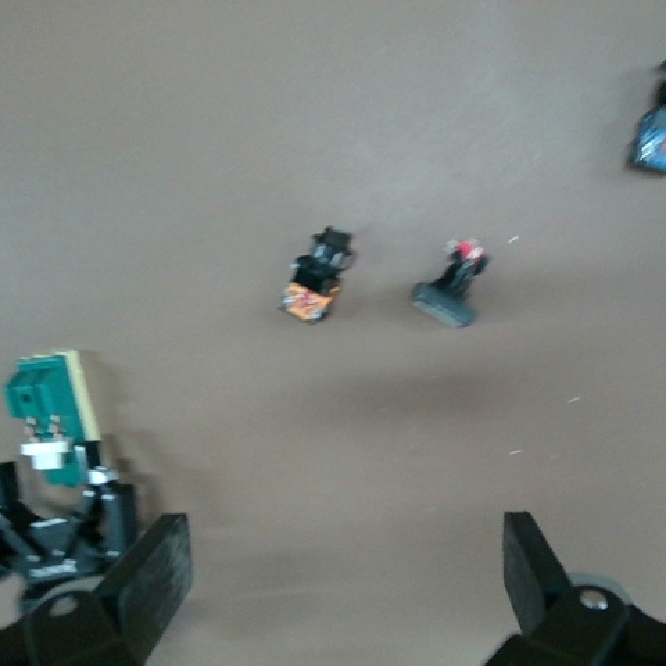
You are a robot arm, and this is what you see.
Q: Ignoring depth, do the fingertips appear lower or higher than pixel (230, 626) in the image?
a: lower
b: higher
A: b
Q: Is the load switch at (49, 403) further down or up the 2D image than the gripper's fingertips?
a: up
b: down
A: a
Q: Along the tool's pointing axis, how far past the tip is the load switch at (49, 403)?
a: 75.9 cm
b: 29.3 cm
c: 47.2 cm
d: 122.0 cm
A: b
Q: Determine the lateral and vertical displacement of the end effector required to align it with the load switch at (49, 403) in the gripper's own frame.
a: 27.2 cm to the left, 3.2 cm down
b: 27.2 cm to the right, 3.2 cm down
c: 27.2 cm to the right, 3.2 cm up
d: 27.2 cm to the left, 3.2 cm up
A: a
